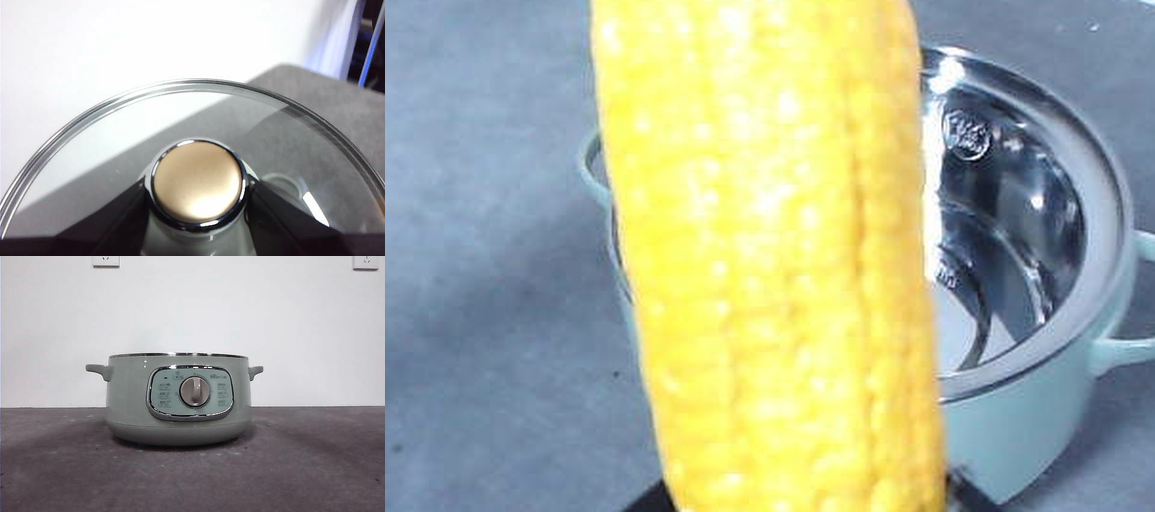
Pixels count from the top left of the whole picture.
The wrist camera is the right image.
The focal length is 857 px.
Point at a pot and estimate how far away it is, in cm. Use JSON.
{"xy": [1020, 237], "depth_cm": 44.3}
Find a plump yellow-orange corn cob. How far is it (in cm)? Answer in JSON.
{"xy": [774, 286], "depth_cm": 9.6}
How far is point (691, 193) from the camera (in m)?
0.096
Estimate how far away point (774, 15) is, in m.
0.093
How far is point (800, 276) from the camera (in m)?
0.096
